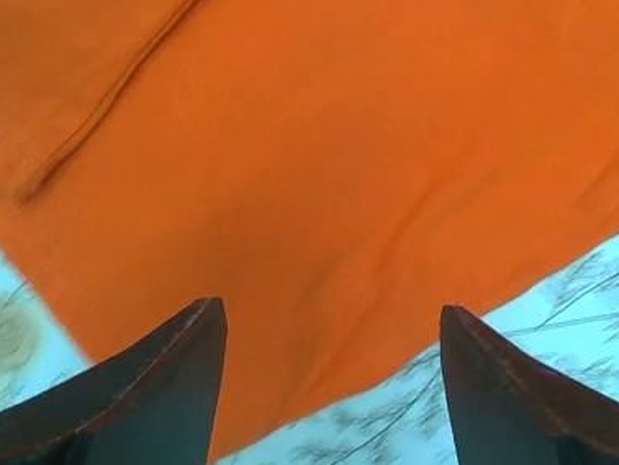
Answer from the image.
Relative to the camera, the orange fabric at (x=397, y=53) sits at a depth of 0.203 meters.
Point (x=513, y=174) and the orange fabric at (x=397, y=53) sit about 0.055 meters from each other.
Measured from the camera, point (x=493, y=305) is 0.223 meters away.
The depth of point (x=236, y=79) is 0.210 meters.
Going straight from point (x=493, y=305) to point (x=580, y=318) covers 0.031 meters.
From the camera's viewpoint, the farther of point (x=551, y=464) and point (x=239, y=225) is point (x=239, y=225).
